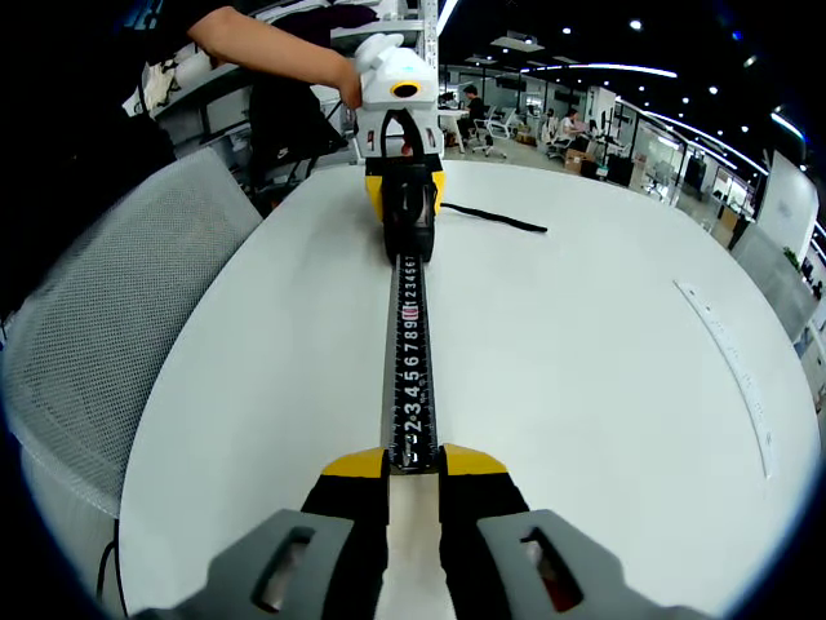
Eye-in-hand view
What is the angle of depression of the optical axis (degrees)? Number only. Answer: 44
